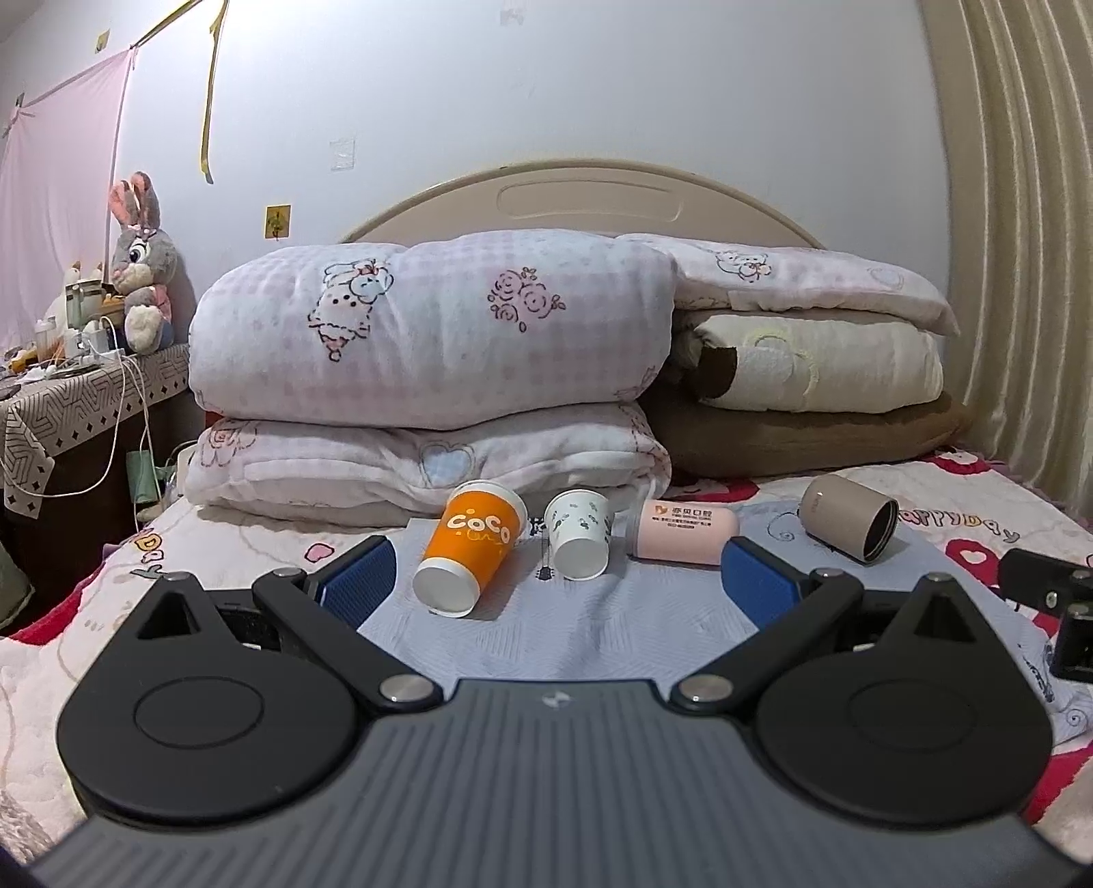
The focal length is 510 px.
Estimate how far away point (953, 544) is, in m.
0.511
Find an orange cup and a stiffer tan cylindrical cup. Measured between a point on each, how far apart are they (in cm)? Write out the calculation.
Orange cup: at (483, 519), depth ~ 47.7 cm
Stiffer tan cylindrical cup: at (844, 513), depth ~ 47.6 cm
Difference across the image ~ 38.0 cm
Depth difference = 47.7 - 47.6 = 0.1 cm
Total distance = sqrt(difference across the image**2 + depth difference**2) = sqrt(38.0**2 + 0.1**2) = 38.0 cm
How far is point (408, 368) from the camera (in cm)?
55.5
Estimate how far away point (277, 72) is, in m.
0.960
